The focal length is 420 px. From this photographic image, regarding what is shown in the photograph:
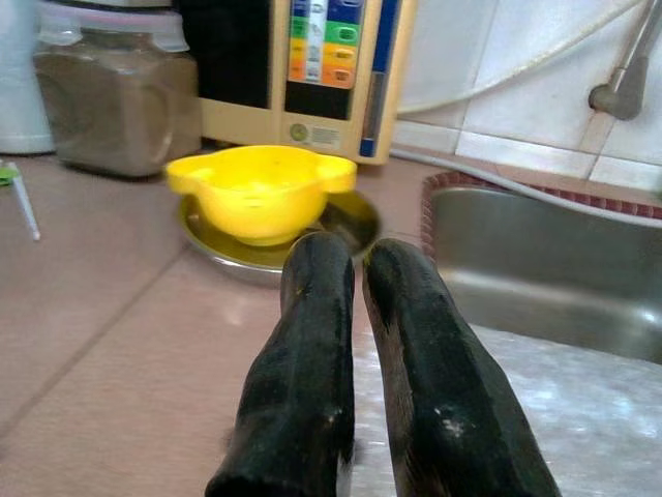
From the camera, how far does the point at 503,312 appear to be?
21.39 inches

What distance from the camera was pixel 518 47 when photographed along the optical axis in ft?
1.679

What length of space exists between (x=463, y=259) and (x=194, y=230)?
379 millimetres

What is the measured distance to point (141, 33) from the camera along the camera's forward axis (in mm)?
343

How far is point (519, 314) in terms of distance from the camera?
0.544 meters

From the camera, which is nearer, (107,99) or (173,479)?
(173,479)

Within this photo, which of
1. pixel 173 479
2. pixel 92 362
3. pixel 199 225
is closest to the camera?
pixel 173 479

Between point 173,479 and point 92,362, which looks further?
point 92,362

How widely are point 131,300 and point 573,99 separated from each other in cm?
55.9

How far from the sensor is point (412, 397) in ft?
0.196

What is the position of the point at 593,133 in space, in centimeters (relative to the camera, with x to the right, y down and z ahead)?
(34.6, -15.3, 54.6)

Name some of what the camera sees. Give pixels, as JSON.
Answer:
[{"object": "yellow bowl", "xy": [261, 189]}]

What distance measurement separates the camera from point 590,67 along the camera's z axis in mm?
509

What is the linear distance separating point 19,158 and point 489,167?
1.785ft

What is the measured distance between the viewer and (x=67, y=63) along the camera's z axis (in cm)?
34.0

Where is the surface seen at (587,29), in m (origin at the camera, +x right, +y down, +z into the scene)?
(0.296, -0.254, 0.479)

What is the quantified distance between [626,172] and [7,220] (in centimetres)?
69.9

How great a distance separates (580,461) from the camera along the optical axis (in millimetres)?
177
